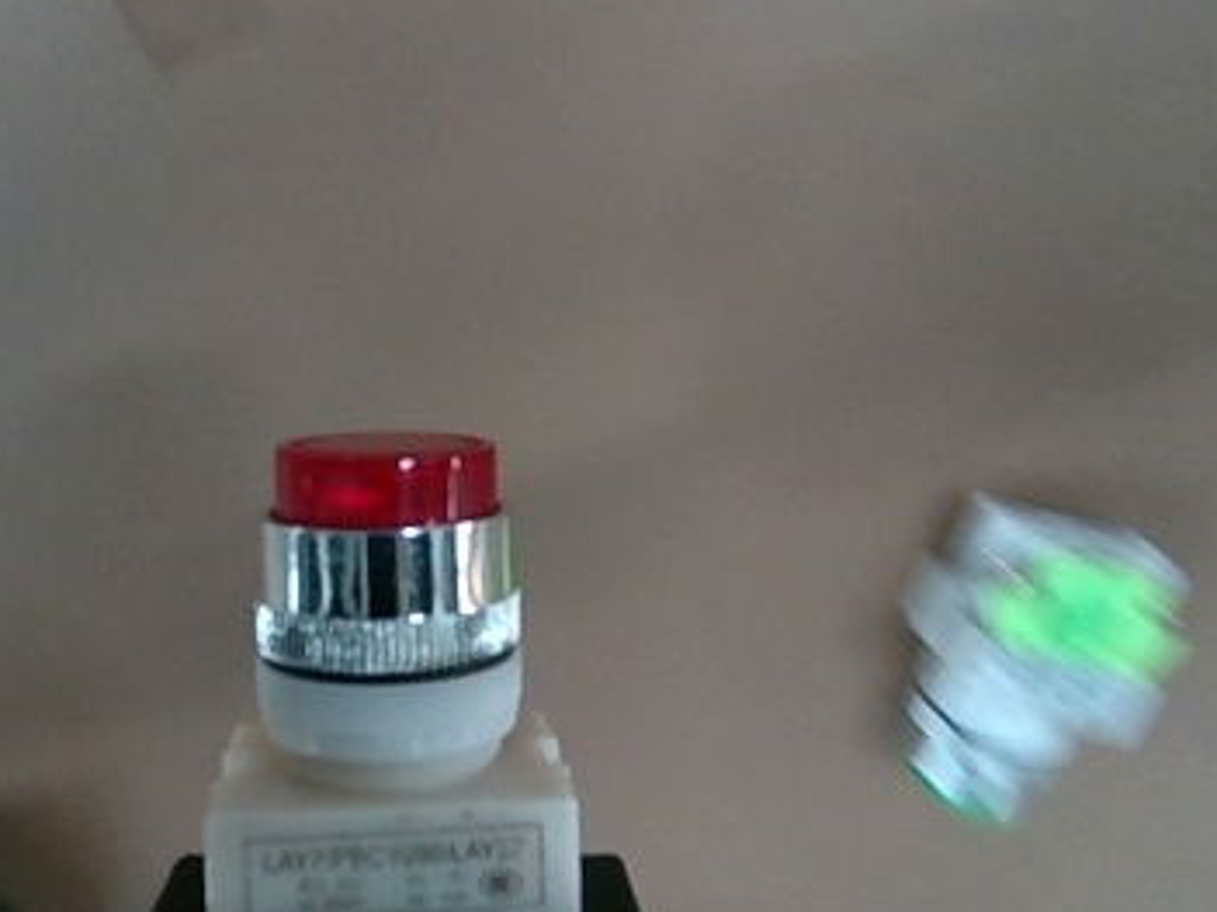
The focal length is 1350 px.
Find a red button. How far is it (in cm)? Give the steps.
Pixel: (358, 483)
Opposite edges: (279, 482), (494, 482)
Span in pixels = 494 - 279 = 215 px
Real span ≈ 2.3 cm
Distance = focal length · real span / span in pixels = 1350 · 2.3 / 215 = 14.4 cm
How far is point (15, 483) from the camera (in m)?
0.278
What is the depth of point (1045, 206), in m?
0.247
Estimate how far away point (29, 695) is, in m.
0.301
